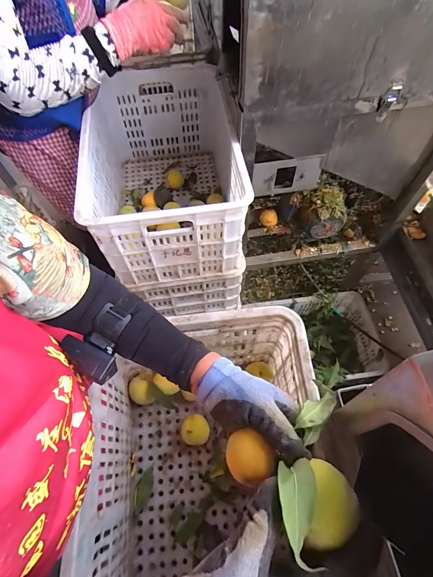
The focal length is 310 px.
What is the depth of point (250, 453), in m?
0.291
